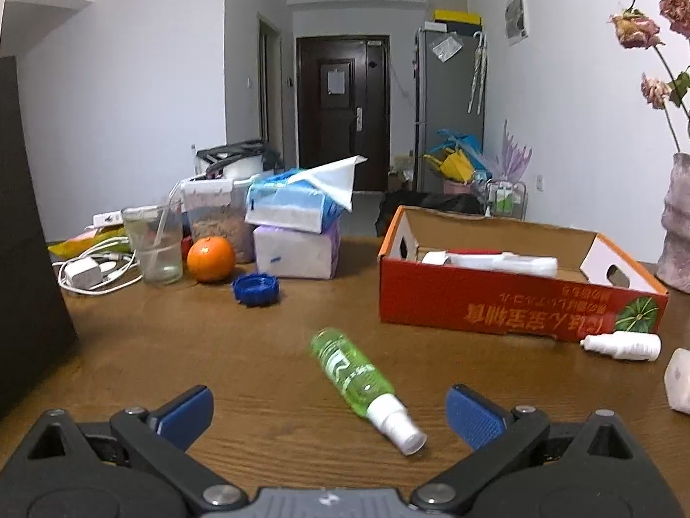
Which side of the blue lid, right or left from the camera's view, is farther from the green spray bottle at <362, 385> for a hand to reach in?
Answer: Left.
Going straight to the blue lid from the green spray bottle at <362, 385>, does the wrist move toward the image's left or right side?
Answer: Left.
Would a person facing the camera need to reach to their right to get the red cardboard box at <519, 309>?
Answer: No.
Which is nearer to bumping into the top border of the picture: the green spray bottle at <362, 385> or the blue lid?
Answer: The blue lid.
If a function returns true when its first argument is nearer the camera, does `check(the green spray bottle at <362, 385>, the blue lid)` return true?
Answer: Yes.
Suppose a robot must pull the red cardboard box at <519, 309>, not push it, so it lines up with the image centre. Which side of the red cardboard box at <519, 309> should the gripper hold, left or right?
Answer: Left.
